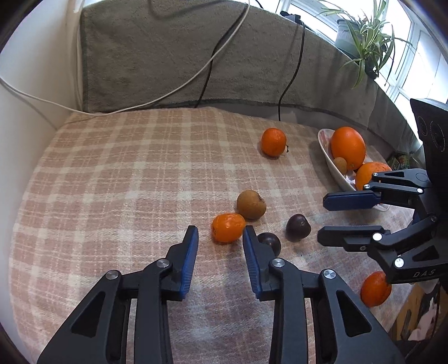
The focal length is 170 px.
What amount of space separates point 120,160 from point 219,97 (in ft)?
0.635

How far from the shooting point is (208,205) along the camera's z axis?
0.507ft

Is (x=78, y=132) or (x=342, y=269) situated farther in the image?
(x=78, y=132)

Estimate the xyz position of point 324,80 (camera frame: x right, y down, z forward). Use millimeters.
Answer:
(213, -215, 256)

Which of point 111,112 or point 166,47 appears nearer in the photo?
point 166,47

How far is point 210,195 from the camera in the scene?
0.528 ft

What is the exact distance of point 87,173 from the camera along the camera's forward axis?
14.2 centimetres

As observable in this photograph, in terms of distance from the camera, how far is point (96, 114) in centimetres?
20.0

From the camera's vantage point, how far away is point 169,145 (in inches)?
7.54

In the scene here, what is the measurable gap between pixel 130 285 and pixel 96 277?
0.060 meters

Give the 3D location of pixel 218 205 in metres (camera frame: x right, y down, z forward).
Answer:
(-0.002, 0.018, 0.157)

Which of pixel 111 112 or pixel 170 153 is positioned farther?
pixel 111 112

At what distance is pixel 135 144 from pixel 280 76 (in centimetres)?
26.1

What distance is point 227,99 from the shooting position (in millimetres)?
273

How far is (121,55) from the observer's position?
16.8cm

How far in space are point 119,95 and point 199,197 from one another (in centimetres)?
22.9

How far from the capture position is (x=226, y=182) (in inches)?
6.94
